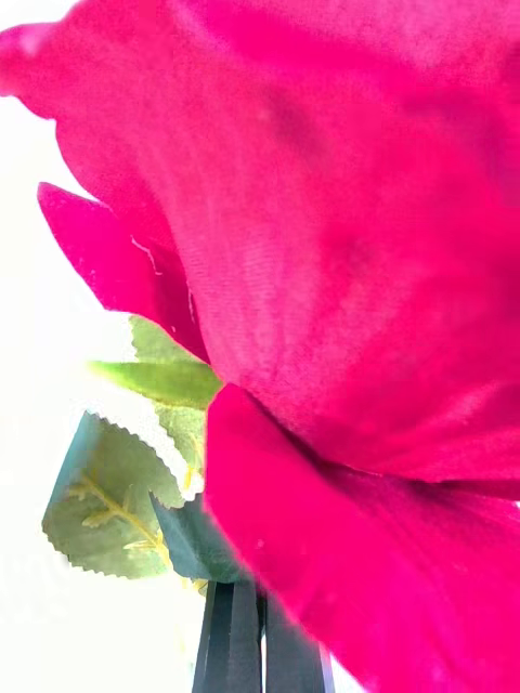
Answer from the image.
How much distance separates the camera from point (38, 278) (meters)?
Approx. 0.156 m.

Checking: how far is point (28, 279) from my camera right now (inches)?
Approx. 6.1 in.

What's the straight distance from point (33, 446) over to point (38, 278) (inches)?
Approx. 2.4 in.

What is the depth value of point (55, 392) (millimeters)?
Approx. 156 mm.

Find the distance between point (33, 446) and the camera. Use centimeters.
Approx. 15.7 cm.

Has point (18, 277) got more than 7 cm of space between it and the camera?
Yes.

